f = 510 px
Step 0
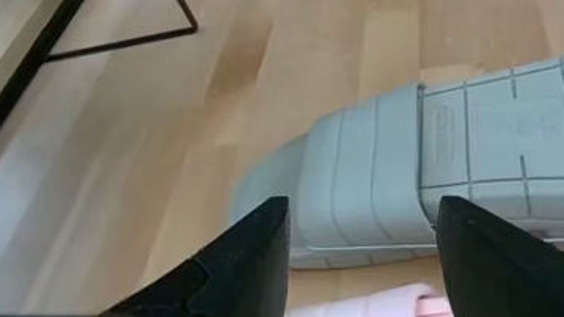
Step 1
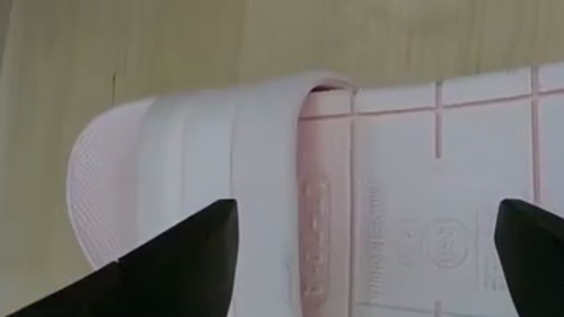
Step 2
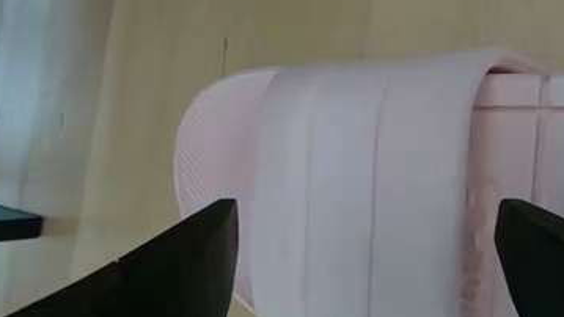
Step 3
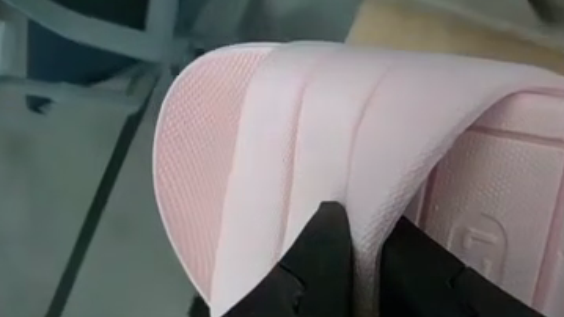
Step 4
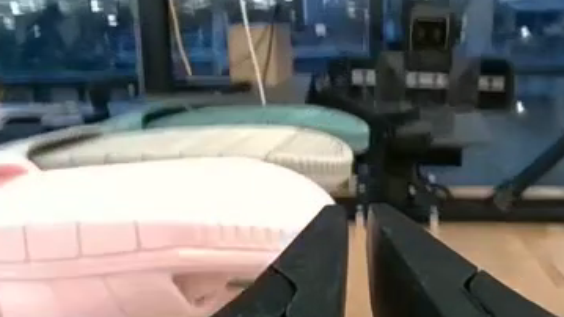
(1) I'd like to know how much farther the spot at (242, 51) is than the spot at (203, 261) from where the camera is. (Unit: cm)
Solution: 113.4
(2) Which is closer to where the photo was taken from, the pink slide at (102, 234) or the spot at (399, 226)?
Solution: spot at (399, 226)
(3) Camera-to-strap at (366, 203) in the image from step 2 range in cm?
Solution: 12.7
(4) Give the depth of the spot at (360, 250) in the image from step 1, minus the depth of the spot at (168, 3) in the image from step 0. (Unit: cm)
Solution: -45.5
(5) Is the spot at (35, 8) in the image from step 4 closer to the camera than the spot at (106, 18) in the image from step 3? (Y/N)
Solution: N
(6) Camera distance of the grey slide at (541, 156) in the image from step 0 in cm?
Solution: 24.8
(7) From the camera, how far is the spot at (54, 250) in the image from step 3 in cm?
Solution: 191.3
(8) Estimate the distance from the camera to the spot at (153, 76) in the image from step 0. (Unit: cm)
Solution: 51.3
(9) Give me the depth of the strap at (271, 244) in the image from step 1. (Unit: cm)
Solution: 14.5
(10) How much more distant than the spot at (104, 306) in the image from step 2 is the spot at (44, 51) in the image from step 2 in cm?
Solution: 22.0
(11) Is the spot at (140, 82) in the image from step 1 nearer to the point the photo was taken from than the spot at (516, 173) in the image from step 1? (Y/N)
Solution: N
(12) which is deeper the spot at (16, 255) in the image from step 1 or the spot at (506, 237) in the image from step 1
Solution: spot at (16, 255) in the image from step 1
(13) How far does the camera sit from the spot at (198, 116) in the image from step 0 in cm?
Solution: 45.1
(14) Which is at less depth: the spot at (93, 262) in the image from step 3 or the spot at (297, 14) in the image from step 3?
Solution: spot at (297, 14) in the image from step 3
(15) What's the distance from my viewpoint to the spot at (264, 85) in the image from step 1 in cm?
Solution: 15.9
